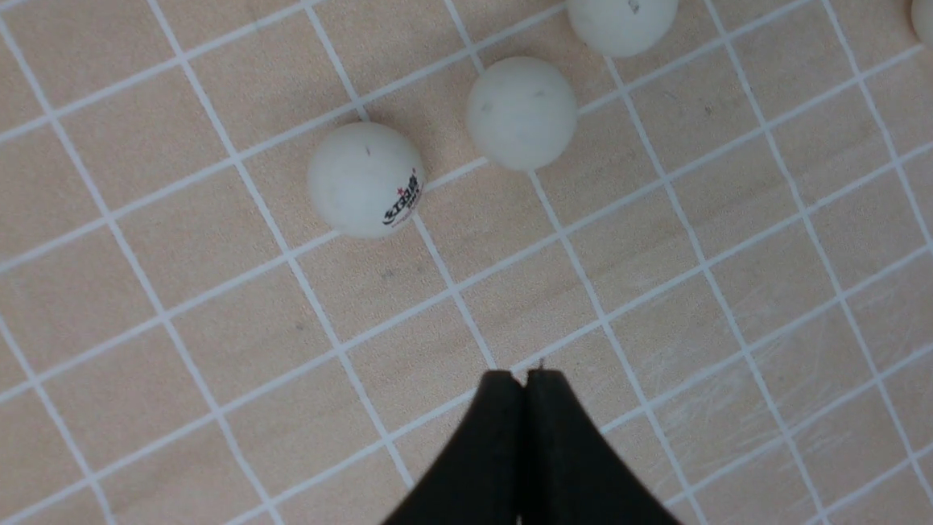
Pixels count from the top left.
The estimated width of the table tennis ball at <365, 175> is 4 cm.
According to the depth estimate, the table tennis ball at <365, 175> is 23 cm from the camera.
